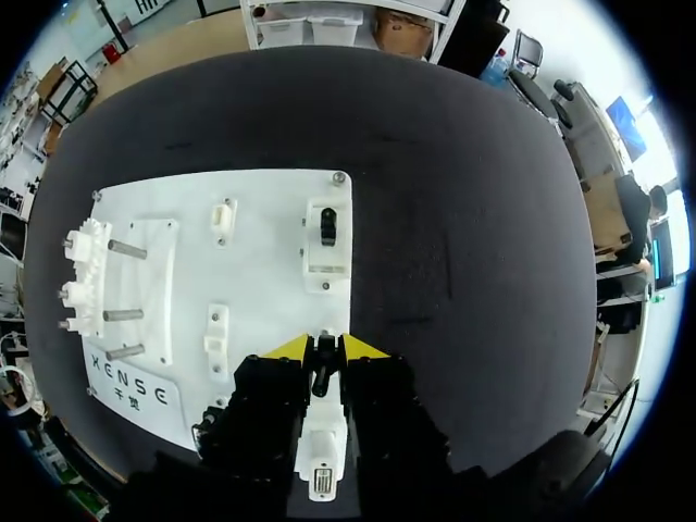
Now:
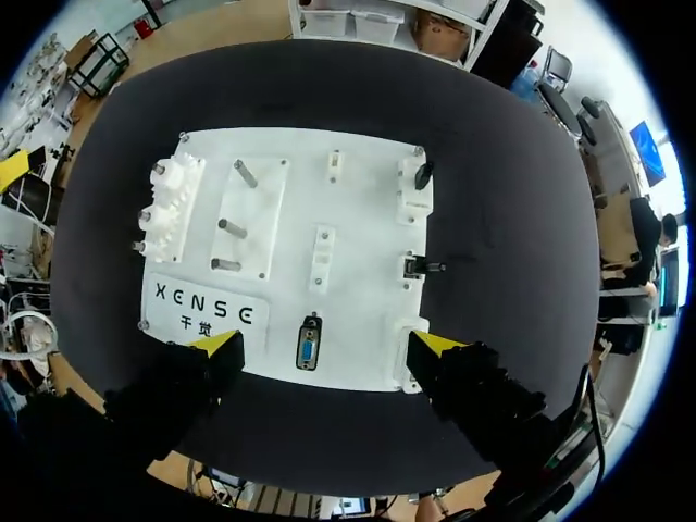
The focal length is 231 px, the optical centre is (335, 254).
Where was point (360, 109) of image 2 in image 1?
[267, 133]
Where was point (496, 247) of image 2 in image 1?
[462, 295]
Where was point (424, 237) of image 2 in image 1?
[347, 306]
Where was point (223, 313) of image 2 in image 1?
[143, 391]
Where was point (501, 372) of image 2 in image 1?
on the gripper
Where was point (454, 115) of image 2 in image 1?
[397, 120]
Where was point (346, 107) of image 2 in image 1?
[250, 133]
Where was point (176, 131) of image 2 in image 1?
[96, 186]
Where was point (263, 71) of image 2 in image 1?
[173, 103]
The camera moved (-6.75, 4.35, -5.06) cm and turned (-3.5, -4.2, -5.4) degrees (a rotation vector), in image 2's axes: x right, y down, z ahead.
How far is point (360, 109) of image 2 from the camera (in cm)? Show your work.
Match in image 1: (267, 133)
Lens distortion: too large to triangulate
Depth by eye ≈ 23.3 cm
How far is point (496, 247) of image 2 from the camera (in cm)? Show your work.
Match in image 1: (462, 295)
Lens distortion: too large to triangulate
Depth by eye ≈ 21.7 cm
